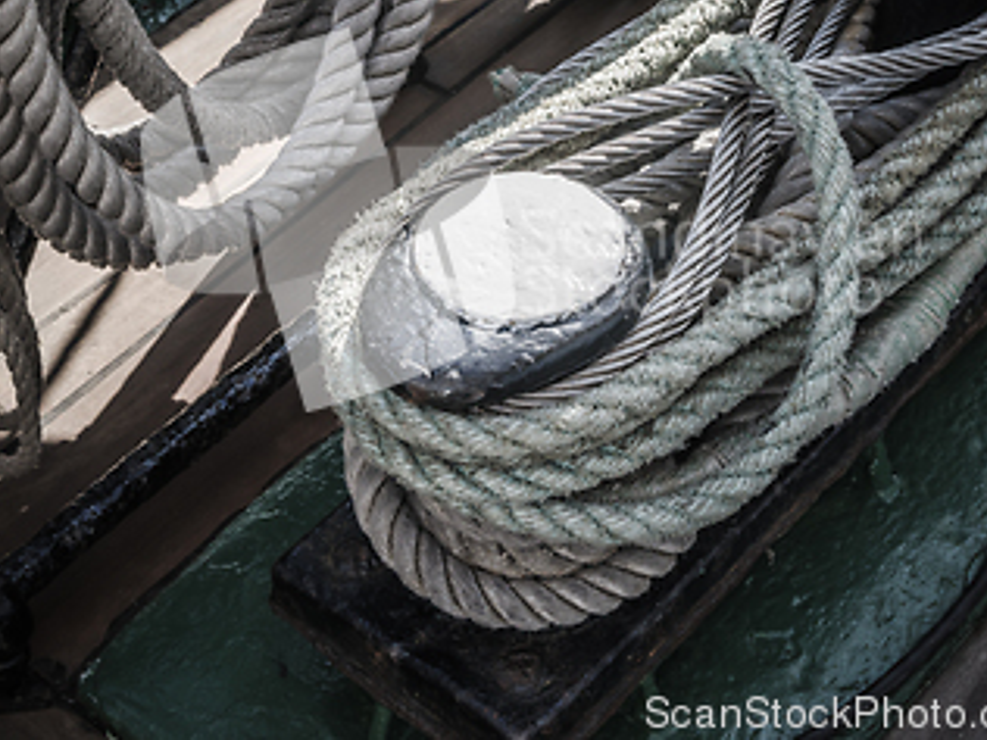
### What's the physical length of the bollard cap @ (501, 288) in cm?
roughly 22cm

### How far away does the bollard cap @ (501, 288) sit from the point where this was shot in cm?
roughly 161cm

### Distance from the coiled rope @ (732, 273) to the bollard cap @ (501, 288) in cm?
roughly 22cm

